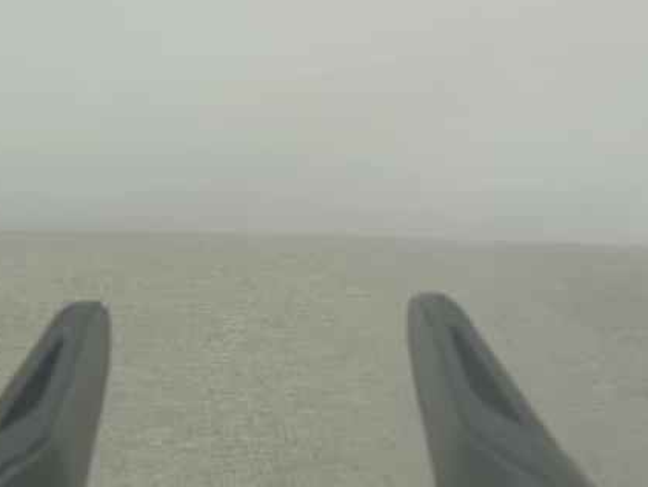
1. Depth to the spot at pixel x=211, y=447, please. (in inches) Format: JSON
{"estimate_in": 10.6}
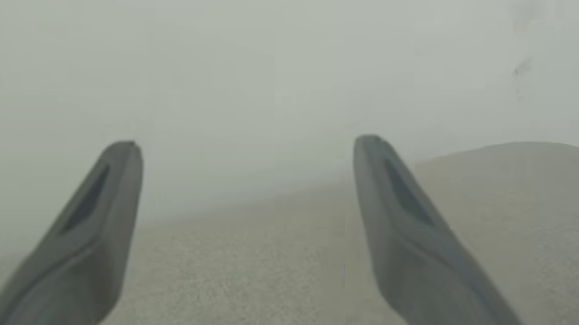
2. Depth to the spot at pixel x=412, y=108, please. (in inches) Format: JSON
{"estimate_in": 28.0}
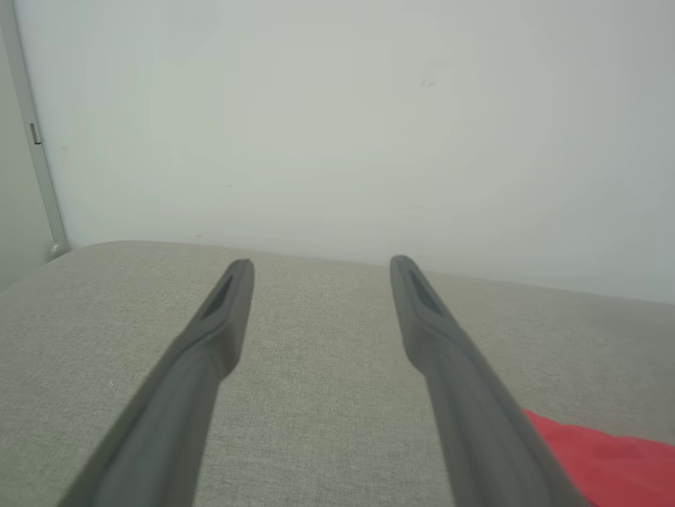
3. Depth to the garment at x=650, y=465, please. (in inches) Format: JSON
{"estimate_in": 9.7}
